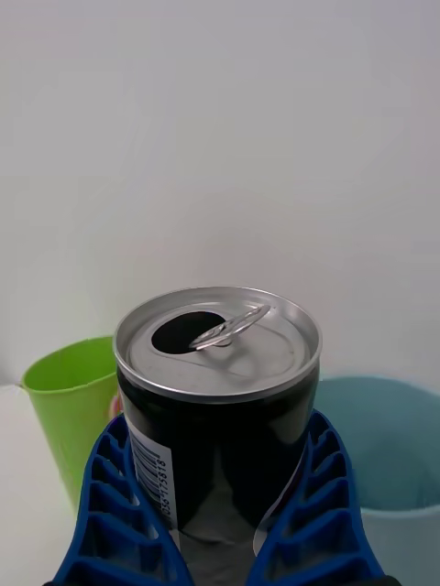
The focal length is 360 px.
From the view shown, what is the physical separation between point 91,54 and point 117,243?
0.837ft

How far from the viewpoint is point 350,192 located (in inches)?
13.63

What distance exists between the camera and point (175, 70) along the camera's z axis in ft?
1.393

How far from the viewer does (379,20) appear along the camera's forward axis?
31.1 centimetres

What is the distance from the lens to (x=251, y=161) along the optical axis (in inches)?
15.55

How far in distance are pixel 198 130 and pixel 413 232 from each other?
0.261 meters

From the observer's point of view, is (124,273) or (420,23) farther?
(124,273)

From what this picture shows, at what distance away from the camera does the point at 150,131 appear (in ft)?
1.496

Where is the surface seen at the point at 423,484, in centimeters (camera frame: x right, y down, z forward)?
(19.8, 18.1, 34.0)

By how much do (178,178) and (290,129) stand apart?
151 mm

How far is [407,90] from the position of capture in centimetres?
30.8

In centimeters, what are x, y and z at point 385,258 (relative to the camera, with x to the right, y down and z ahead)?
(16.1, -3.5, 34.2)

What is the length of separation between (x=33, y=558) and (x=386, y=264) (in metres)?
0.565

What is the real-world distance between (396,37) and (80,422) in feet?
1.714

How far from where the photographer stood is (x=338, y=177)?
34.9 cm

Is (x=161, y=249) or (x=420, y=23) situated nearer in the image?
(x=420, y=23)

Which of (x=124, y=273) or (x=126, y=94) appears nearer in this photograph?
(x=126, y=94)

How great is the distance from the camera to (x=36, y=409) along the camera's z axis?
1.535 feet

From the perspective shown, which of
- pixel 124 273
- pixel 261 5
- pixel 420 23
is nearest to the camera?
pixel 420 23

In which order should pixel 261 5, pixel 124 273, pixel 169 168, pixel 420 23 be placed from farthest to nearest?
1. pixel 124 273
2. pixel 169 168
3. pixel 261 5
4. pixel 420 23

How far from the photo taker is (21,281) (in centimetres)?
74.8

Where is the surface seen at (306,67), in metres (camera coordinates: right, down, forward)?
(0.089, -0.224, 0.349)

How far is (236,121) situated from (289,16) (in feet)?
0.347
